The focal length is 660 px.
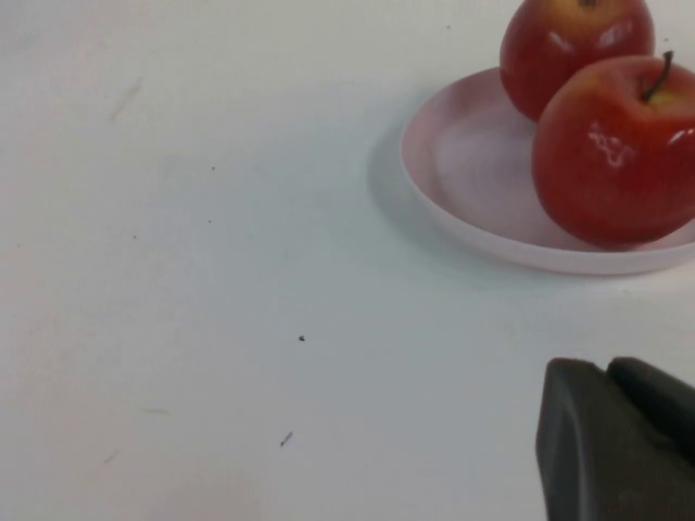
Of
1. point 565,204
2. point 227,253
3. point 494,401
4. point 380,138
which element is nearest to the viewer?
point 494,401

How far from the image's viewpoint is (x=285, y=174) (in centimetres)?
38.0

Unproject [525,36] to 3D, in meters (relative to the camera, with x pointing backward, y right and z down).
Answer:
(-0.342, 0.093, -0.123)

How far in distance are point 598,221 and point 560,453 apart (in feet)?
0.683

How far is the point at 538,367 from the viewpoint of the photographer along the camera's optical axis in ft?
0.871

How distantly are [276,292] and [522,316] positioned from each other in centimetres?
11.2

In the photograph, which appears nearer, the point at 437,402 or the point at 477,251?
the point at 437,402

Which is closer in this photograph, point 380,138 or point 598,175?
point 598,175

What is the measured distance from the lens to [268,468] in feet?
0.790

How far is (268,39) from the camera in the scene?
20.50 inches

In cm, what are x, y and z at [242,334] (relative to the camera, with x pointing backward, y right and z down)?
(-29.0, -4.4, 2.6)

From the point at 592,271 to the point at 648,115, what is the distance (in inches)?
2.74

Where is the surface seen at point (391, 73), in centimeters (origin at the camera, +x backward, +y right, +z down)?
(-46.3, 3.3, -14.2)

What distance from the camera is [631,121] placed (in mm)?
276

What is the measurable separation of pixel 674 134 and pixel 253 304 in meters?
0.192

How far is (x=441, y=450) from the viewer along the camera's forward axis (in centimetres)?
24.1

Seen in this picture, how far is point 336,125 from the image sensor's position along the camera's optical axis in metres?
0.416

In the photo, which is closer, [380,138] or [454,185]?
[454,185]

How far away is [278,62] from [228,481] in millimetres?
342

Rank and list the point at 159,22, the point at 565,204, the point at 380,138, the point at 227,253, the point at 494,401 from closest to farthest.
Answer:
the point at 494,401 → the point at 565,204 → the point at 227,253 → the point at 380,138 → the point at 159,22

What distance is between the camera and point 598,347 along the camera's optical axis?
0.889ft

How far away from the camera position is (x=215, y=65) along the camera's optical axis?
1.616ft

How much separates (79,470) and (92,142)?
0.801 feet
